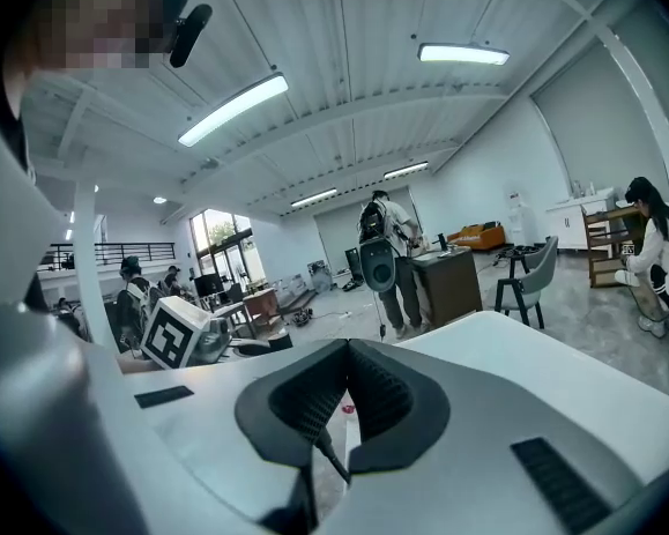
Operator: As seen in the photo, which lies farther from the camera: the surface at (383, 222) or the surface at (191, 200)? Format: JSON
Robot: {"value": "surface at (191, 200)"}
Operator: How much distance separates the camera from the surface at (369, 118), in m? Roughly is fine. Format: JSON
Robot: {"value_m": 2.2}
Operator: Which is closest to the camera between the surface at (496, 177) and the surface at (289, 264)? Format: JSON
Robot: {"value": "surface at (496, 177)"}
Operator: So how far away from us is the surface at (299, 270) in this picture, in m? Roughly is fine. Format: JSON
Robot: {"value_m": 5.1}
Operator: What is the true 3D distance from the surface at (369, 118) to the surface at (383, 222), in m? Roughly is fine. Format: JSON
Robot: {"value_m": 2.0}
Operator: Can you estimate how far the surface at (299, 270) is from the surface at (496, 177), in m? Roughly is fine. Format: JSON
Robot: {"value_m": 5.6}
Operator: Can you tell how far the surface at (447, 331) is from the camera, in m? Roughly is fine. Format: JSON
Robot: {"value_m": 0.7}
Operator: What distance separates the surface at (191, 200) from the surface at (289, 264), in m? Roughly is fine. Format: JSON
Robot: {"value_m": 3.0}
